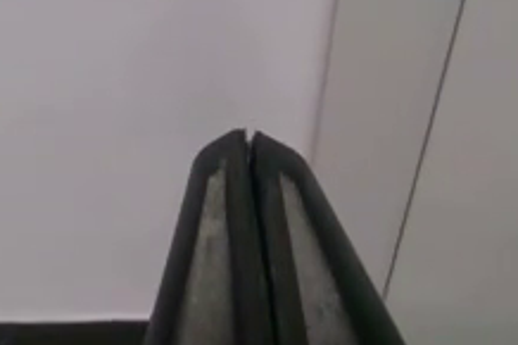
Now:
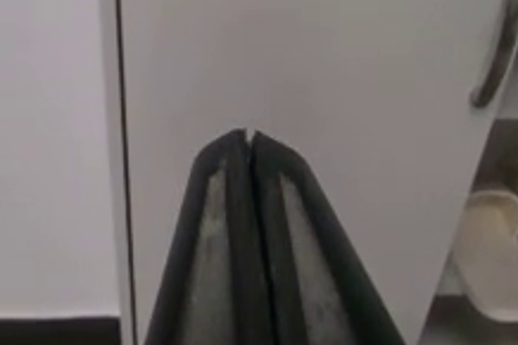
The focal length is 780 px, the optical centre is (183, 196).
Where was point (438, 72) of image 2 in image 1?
out of view
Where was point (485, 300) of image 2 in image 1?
out of view
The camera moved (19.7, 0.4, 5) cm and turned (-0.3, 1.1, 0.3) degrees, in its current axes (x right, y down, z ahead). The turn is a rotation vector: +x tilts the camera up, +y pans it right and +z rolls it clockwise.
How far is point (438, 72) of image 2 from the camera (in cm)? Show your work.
Match in image 1: out of view, so can't triangulate
Depth ≈ 48.3 cm
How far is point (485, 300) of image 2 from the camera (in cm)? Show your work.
Match in image 1: out of view, so can't triangulate
Depth ≈ 71.7 cm
